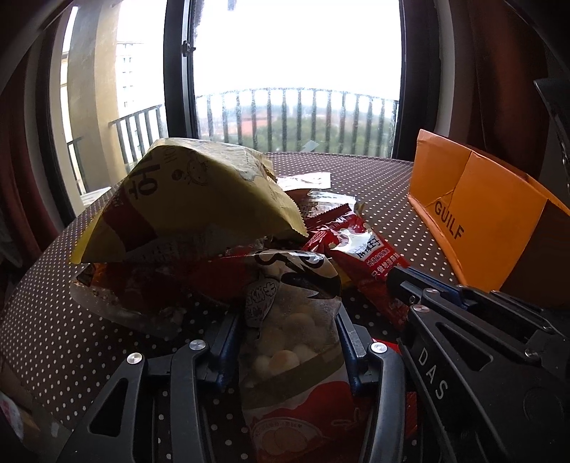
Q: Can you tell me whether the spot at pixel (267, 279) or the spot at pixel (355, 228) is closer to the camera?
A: The spot at pixel (267, 279)
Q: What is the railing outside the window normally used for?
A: It keeps people from falling off the edge.
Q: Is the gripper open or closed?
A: The gripper is open, with its fingers spread apart.
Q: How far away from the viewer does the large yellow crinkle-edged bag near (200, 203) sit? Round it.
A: Approx. 12 centimetres
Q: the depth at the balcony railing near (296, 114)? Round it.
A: Approx. 63 centimetres
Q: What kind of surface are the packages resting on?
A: A dark surface with white polka dots
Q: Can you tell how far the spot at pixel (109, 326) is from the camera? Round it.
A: Approx. 13 centimetres
